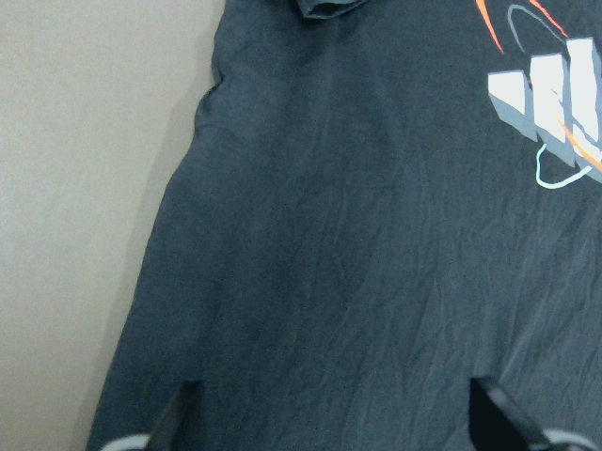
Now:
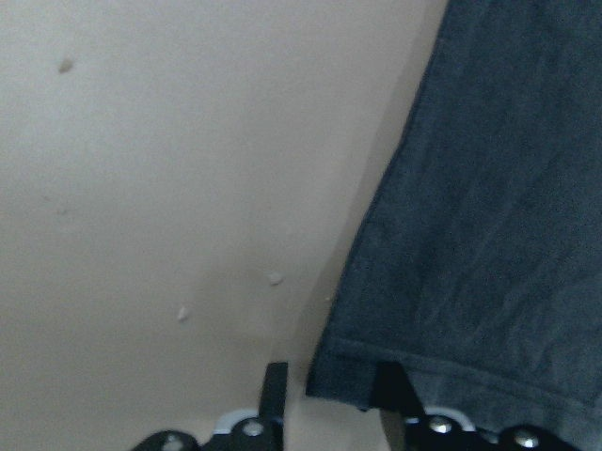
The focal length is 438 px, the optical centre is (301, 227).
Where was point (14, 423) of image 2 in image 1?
out of view
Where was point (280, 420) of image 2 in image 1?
on the gripper
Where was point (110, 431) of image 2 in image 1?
out of view
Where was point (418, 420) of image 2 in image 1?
on the gripper
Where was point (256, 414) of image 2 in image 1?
on the gripper
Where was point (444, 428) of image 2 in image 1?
out of view
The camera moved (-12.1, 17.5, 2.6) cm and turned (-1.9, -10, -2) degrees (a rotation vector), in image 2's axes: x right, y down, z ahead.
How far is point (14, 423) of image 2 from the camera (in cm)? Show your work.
Match in image 1: out of view, so can't triangulate
Depth ≈ 13.4 cm
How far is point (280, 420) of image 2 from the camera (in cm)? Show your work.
Match in image 1: it moves with the camera, so can't triangulate
Depth ≈ 11.6 cm
